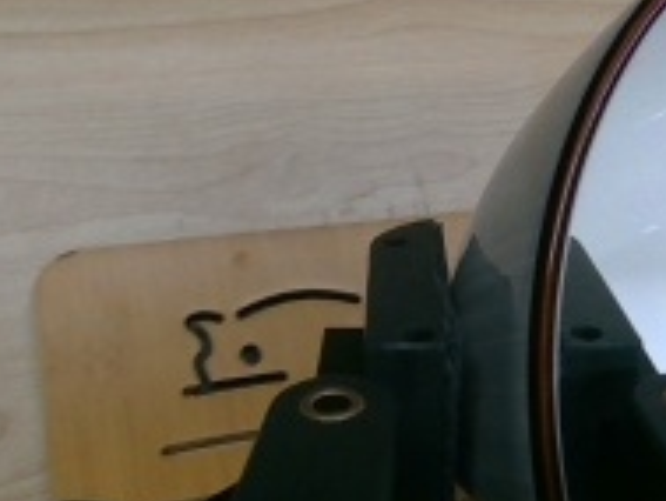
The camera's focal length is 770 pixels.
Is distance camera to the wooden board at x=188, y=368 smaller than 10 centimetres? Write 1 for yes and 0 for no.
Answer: 0
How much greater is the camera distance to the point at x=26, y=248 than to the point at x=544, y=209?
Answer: 13.8 centimetres more distance.
